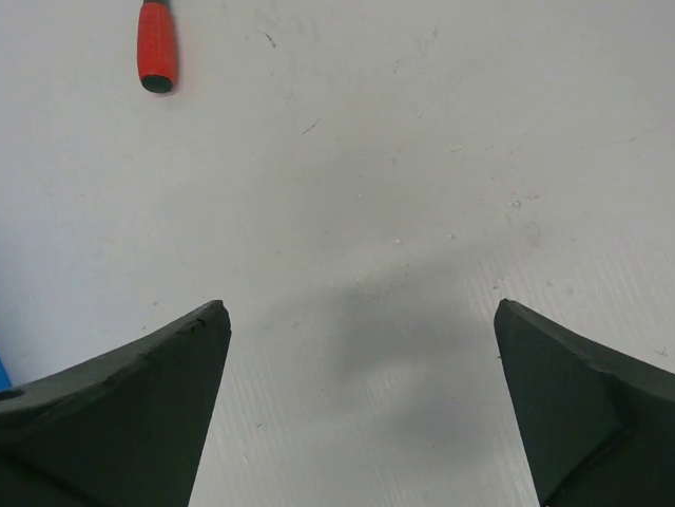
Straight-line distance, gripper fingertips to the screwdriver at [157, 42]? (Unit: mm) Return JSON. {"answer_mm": 245}
